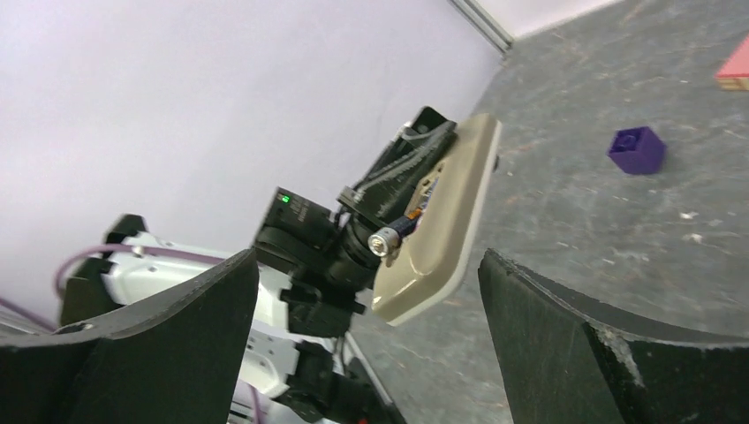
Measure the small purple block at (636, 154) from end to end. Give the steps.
Physical span ≈ 4.9 cm
Edge pixels: (636, 127), (636, 174)
Span in pixels = 174 - 127 = 47 px
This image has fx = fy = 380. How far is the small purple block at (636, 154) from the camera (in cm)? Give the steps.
Depth = focal length * physical span / span in pixels = 380 * 4.9 / 47 = 39.6 cm
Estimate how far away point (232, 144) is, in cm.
74.1
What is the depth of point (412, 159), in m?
0.223
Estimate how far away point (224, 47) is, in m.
0.710
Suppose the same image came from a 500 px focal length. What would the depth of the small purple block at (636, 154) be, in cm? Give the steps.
Depth = focal length * physical span / span in pixels = 500 * 4.9 / 47 = 52.1 cm
